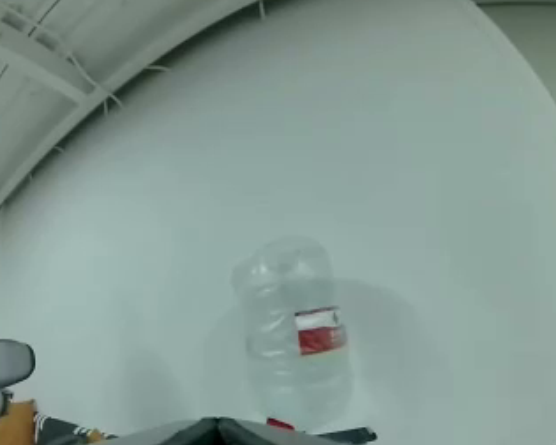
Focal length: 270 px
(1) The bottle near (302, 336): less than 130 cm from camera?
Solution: yes
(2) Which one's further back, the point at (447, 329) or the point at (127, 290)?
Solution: the point at (127, 290)
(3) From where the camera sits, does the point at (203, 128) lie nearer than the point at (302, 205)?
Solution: no
